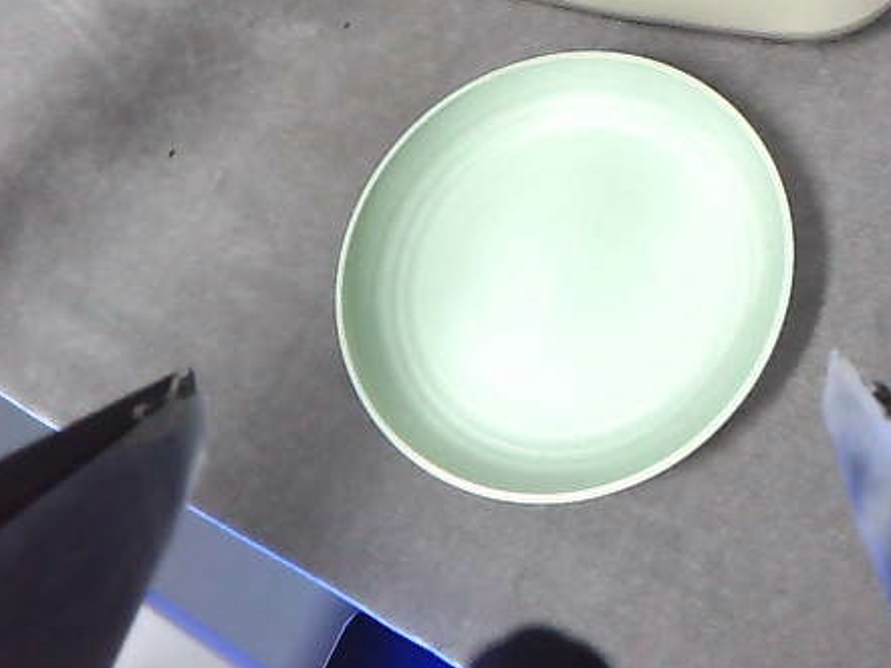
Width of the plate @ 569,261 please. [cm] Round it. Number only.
20

